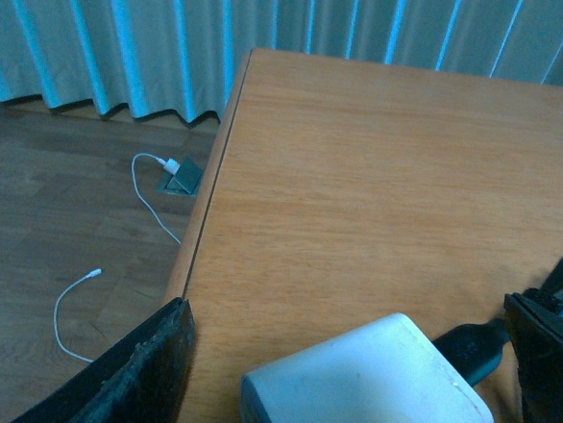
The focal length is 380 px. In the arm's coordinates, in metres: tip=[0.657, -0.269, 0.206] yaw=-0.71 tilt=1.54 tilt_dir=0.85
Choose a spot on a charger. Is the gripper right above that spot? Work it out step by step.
Charger: at (365, 398)
Spot straight below the gripper: (339, 325)
Gap right in the picture: about 0.005 m
Gap up in the picture: about -0.021 m
Picture right, in the arm's axes = (cos(yaw), sin(yaw)) = (cos(-0.71), sin(-0.71)) = (0.758, -0.652)
Picture up, in the arm's axes = (-sin(yaw), cos(yaw)) = (0.652, 0.758)
Move = gap right * picture right + gap up * picture up = 0.005 * (0.758, -0.652) + (-0.021) * (0.652, 0.758) = (-0.010, -0.019) m
Goal = tip + move = (0.657, -0.269) + (-0.010, -0.019) = (0.647, -0.288) m
Distance to move = sqrt((-0.010)^2 + (-0.019)^2) = 0.021 m
Lined up (within 0.02 m)? 0.021 >= 0.02, so no
